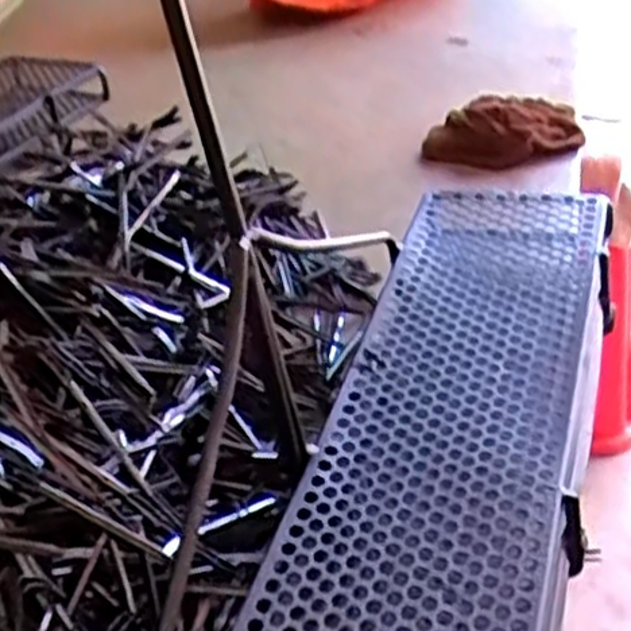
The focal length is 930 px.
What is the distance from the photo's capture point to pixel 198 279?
638 mm

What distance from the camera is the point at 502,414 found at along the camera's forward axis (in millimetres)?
538

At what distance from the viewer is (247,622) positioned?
17.85 inches

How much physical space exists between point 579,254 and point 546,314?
70mm

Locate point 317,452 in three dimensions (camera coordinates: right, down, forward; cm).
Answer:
(0.1, 7.7, 52.8)

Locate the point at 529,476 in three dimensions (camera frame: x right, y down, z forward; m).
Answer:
(0.114, 0.086, 0.496)

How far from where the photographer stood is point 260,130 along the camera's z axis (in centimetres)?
103.1

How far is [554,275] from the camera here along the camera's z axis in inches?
24.40

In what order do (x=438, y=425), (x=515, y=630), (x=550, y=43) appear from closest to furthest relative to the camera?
(x=515, y=630) < (x=438, y=425) < (x=550, y=43)

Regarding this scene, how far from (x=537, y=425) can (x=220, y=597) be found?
0.661 feet

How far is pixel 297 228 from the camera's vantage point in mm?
783

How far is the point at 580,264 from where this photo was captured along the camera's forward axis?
626 millimetres

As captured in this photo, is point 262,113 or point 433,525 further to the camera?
point 262,113

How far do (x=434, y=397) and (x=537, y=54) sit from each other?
0.599m

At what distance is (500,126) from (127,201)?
39.4 cm

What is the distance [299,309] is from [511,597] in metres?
0.337

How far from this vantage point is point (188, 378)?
1.919ft

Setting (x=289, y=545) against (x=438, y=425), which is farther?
(x=438, y=425)

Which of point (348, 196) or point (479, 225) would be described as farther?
point (348, 196)

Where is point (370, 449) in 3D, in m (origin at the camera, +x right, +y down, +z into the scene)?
(0.031, 0.076, 0.533)

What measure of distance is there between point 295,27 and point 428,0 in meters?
0.174

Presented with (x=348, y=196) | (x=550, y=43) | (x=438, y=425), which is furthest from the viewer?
(x=550, y=43)

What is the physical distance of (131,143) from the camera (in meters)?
0.701
